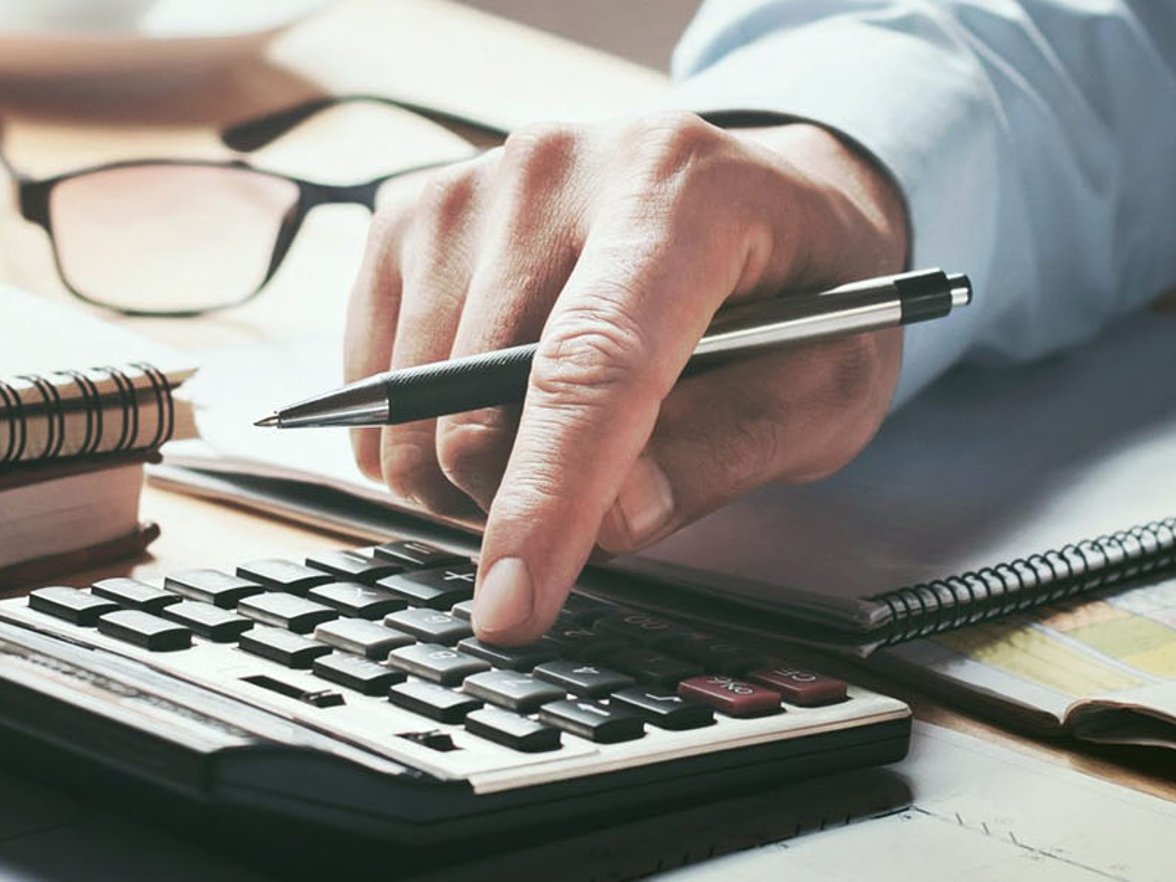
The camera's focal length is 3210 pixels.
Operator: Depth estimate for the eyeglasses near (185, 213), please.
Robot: The distance from the camera to the eyeglasses near (185, 213) is 82.8 centimeters.
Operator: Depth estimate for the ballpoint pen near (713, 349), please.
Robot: The distance from the camera to the ballpoint pen near (713, 349) is 60.0 centimeters.
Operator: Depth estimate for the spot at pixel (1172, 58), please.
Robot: The distance from the camera to the spot at pixel (1172, 58) is 84.9 centimeters.
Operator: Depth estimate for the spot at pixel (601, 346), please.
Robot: The distance from the camera to the spot at pixel (601, 346) is 56.0 centimeters.
